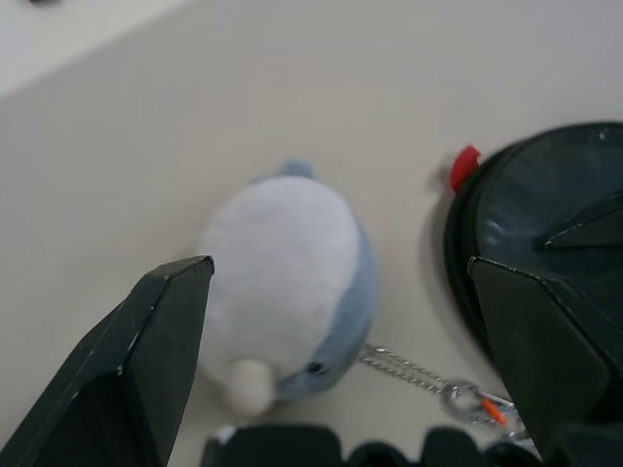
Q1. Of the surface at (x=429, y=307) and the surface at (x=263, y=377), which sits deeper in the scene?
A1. The surface at (x=429, y=307).

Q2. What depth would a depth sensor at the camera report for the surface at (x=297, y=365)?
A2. 13.0 centimeters.

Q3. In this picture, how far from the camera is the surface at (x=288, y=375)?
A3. 13.0 centimeters.

